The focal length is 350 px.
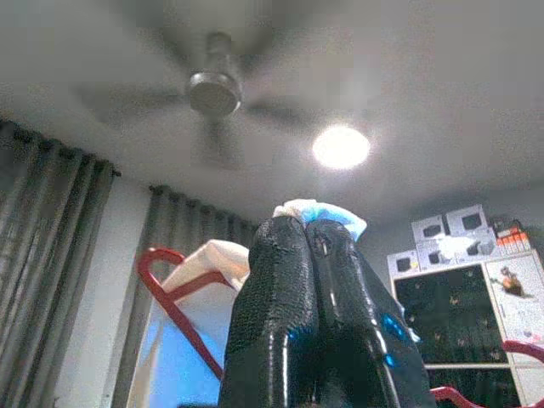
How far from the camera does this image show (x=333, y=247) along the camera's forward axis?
0.250 feet

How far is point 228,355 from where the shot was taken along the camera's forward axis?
60mm

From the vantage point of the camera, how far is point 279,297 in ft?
0.20

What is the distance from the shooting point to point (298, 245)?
0.247 ft

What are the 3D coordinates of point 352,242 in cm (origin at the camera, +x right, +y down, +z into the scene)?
(1.8, 0.9, 8.0)

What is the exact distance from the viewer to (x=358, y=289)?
0.07m

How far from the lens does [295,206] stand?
0.10 m

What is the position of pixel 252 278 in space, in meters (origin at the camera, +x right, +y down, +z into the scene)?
(-0.004, 0.015, 0.069)

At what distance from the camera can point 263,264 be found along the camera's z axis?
0.07m

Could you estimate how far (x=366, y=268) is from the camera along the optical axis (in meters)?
0.07
